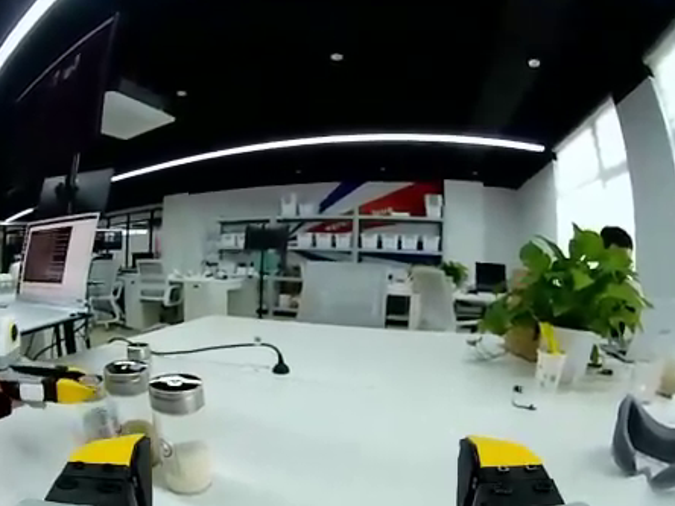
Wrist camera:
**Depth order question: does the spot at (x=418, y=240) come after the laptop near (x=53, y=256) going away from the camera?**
yes

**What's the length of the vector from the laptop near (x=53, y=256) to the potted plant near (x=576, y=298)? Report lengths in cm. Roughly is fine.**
129 cm

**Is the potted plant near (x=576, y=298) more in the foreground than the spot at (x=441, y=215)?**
yes

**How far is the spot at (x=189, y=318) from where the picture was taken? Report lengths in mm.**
3410 mm

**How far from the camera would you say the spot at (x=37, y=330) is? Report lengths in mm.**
416 mm

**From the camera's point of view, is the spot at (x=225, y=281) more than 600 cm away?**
no

